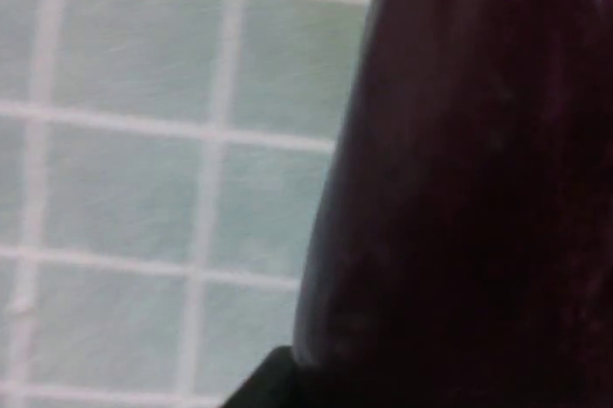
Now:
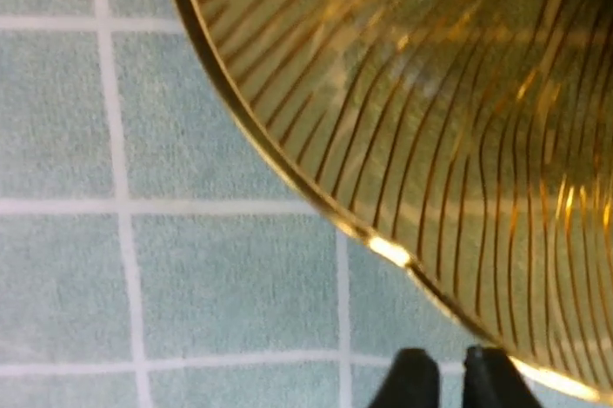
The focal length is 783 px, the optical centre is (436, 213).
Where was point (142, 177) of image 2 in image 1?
hidden
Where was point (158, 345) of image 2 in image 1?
hidden
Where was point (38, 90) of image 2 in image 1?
hidden
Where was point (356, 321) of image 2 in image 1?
hidden
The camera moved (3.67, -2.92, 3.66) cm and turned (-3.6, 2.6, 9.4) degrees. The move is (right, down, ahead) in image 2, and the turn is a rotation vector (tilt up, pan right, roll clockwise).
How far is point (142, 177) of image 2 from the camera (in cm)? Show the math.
Match in image 1: hidden, so can't triangulate
Depth by eye: about 16.8 cm
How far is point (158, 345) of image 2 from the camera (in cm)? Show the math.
Match in image 1: hidden, so can't triangulate
Depth by eye: about 18.2 cm
